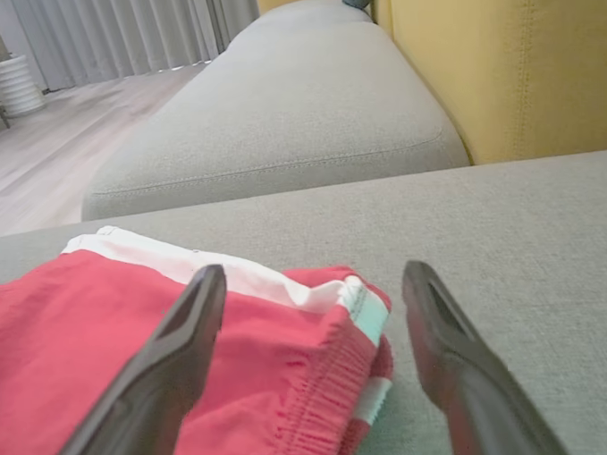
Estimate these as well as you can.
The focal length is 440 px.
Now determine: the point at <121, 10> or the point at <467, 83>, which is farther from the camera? In this photo, of the point at <121, 10> and the point at <467, 83>, the more distant one is the point at <121, 10>.
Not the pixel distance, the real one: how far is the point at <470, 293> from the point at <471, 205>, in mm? The distance of the point at <470, 293> from the point at <471, 205> is about 106 mm.
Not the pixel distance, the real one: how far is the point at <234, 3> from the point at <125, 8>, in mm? The 3D distance between the point at <234, 3> and the point at <125, 8> comes to 869 mm.
